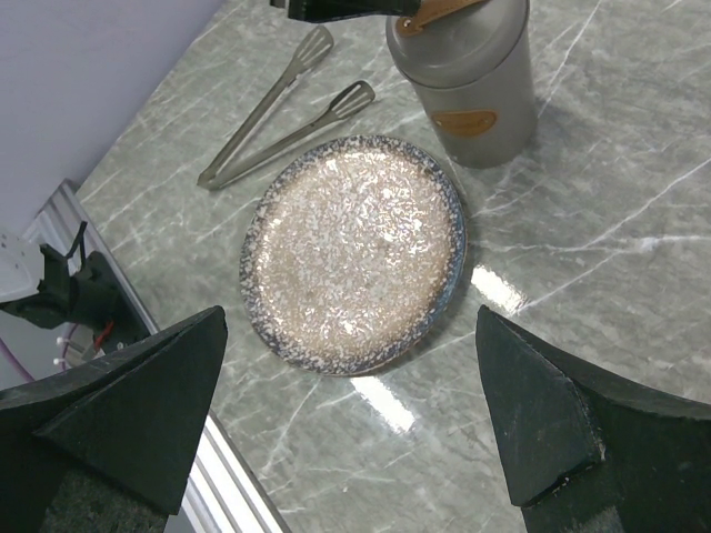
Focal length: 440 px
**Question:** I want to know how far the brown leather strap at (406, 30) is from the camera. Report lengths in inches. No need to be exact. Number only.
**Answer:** 13

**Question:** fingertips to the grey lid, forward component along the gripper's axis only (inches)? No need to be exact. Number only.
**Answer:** 10

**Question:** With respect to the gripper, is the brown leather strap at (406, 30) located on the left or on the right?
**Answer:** right

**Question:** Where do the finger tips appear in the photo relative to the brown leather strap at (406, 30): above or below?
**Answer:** below

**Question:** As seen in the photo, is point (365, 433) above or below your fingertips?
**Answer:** below

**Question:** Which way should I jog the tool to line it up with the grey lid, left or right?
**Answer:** right

